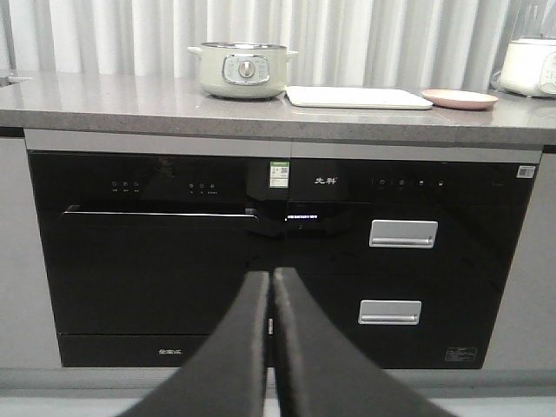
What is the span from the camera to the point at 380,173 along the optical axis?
3.268ft

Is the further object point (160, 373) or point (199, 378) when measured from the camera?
point (160, 373)

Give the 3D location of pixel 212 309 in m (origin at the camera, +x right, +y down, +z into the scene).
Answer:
(-0.141, 0.303, 1.102)

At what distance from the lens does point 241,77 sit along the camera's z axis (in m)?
1.081

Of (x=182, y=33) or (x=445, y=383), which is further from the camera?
(x=182, y=33)

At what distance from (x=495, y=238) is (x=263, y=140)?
2.080 ft

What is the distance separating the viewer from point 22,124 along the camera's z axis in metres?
0.925

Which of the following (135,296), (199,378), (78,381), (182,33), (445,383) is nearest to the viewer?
(199,378)

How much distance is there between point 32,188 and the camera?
0.976m

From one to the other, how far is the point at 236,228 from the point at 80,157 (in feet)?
1.256

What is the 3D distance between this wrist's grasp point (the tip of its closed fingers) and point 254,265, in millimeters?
959

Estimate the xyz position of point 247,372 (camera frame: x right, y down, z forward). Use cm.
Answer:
(-0.3, 3.0, 7.1)

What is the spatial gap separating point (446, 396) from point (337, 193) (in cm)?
74.5

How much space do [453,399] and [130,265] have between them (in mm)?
999

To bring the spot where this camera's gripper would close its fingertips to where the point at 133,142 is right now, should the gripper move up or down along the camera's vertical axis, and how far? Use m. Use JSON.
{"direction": "up", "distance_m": 0.137}

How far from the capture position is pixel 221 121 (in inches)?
36.99

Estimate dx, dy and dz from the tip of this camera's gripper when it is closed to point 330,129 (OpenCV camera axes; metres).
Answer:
(0.136, -0.165, 0.822)

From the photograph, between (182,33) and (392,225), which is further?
(182,33)

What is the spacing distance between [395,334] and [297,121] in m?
0.653

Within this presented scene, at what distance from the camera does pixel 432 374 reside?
1255mm

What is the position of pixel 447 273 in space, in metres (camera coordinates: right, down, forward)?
(0.459, 0.211, 1.111)

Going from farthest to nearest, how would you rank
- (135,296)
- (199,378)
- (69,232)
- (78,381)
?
(78,381) → (135,296) → (69,232) → (199,378)

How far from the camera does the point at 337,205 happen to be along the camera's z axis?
102.6 cm

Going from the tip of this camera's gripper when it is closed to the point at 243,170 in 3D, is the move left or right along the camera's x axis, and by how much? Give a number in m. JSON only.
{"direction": "left", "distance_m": 0.055}

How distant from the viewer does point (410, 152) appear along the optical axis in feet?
3.217

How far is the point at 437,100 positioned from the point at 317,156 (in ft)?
1.549

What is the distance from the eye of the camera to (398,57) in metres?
1.511
